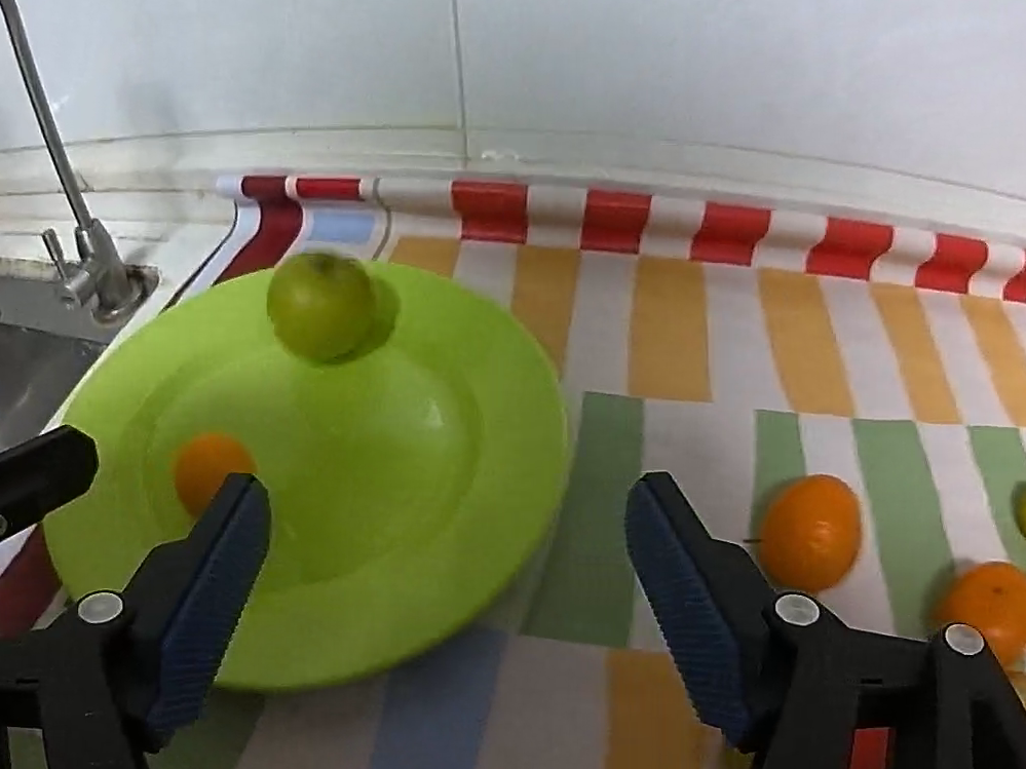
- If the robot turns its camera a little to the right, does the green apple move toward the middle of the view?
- no
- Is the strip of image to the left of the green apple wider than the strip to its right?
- no
